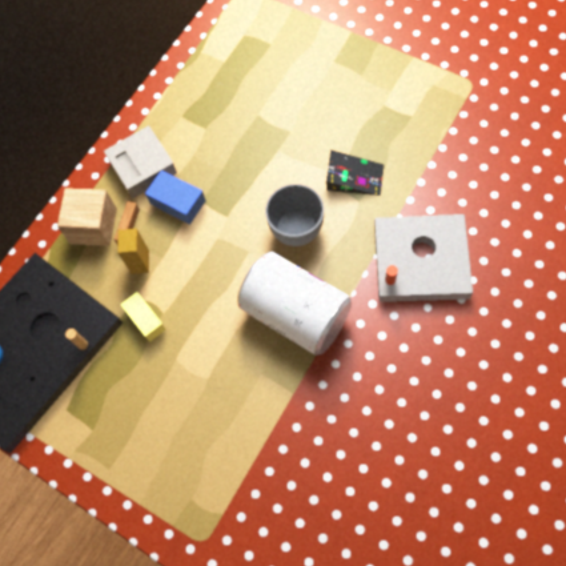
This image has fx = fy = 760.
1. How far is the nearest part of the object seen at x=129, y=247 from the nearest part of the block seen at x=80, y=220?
2.9 centimetres
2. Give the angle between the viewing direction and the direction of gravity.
22°
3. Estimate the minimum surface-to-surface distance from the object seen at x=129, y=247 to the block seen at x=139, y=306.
3.3 centimetres
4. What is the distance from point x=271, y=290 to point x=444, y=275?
20.3 centimetres
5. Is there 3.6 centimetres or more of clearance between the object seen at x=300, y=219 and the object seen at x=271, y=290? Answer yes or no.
no
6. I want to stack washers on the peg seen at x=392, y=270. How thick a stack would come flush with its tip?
2.9 centimetres
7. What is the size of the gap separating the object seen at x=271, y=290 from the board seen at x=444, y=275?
3.7 centimetres
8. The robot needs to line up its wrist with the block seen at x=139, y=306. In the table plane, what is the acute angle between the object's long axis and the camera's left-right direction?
51°
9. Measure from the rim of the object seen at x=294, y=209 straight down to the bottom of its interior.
4.6 centimetres
